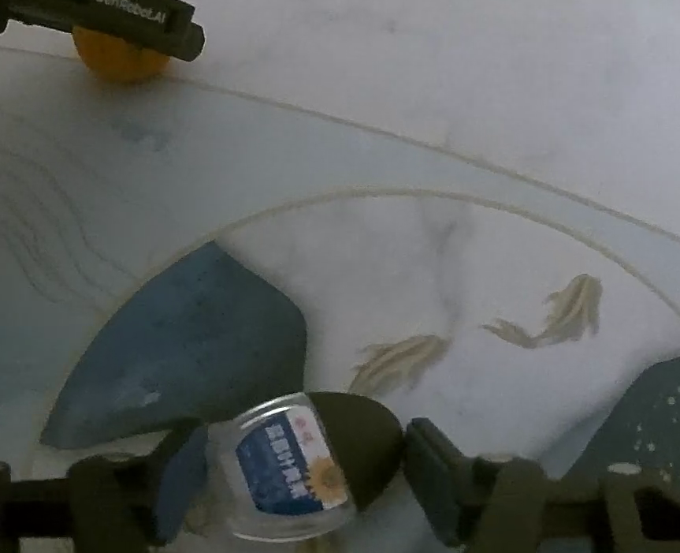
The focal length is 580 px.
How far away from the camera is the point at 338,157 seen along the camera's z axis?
0.239m

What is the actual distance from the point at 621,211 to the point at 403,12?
6.84 inches

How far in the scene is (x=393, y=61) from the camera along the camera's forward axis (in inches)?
11.21

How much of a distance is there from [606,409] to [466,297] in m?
0.062

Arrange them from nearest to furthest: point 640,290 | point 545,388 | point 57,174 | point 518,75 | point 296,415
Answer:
point 296,415 → point 545,388 → point 640,290 → point 57,174 → point 518,75

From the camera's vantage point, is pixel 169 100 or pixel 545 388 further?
pixel 169 100

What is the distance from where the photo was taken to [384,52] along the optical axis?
0.289 m

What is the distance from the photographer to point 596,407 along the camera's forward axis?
0.177 metres

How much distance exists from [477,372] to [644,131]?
0.573 ft

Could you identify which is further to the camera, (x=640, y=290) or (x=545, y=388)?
(x=640, y=290)

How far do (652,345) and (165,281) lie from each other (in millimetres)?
176

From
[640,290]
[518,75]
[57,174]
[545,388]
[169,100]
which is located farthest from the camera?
[518,75]

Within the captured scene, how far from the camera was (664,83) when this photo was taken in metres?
0.298

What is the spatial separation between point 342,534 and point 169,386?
0.228 ft

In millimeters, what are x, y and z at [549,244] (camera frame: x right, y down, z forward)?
(81, -12, 217)

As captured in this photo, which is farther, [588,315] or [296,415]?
[588,315]

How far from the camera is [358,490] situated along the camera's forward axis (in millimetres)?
146

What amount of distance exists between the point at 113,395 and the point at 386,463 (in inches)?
3.41

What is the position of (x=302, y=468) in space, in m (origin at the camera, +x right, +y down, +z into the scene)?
(-0.009, 0.049, 0.145)

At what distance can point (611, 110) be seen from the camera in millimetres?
274

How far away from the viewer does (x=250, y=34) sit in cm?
29.7

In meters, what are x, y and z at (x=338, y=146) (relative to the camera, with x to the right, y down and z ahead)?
(0.000, -0.055, 0.243)

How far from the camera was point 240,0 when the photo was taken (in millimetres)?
322
